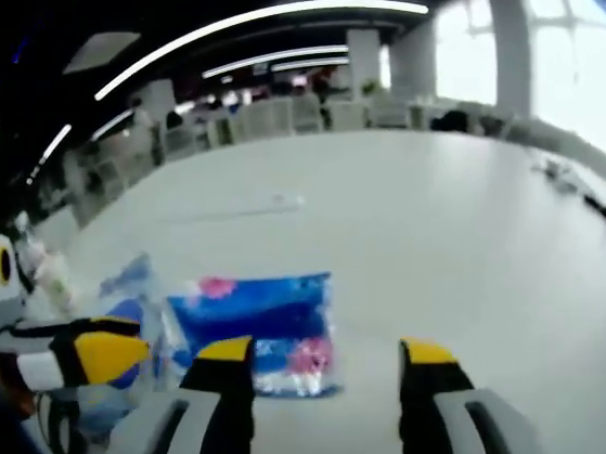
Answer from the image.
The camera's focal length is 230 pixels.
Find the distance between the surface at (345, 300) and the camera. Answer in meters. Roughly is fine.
about 0.19 m
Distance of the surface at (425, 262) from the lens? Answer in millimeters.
about 205 mm
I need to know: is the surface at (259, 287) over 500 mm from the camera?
no
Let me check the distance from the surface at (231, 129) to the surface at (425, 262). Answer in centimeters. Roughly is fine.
about 522 cm
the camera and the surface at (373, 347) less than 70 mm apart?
no
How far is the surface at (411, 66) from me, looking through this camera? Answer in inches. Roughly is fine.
about 145 in
